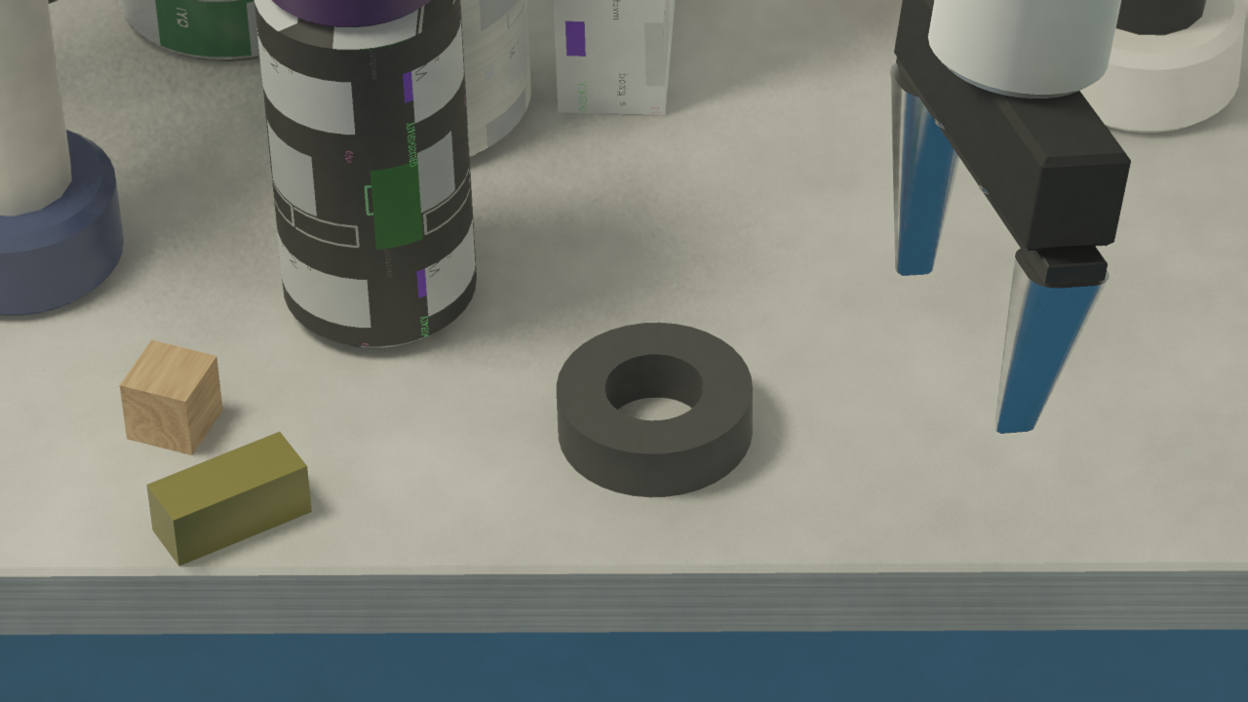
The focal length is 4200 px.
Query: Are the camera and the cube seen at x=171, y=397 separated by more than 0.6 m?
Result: yes
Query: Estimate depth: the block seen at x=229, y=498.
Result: 1.32 m
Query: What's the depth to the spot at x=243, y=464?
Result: 1.33 m
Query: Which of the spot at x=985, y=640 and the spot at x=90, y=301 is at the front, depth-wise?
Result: the spot at x=90, y=301
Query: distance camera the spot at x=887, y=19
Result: 1.53 m
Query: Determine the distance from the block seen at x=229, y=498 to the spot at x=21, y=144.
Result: 0.15 m
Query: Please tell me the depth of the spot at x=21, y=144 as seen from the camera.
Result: 1.39 m
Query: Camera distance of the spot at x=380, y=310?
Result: 1.38 m
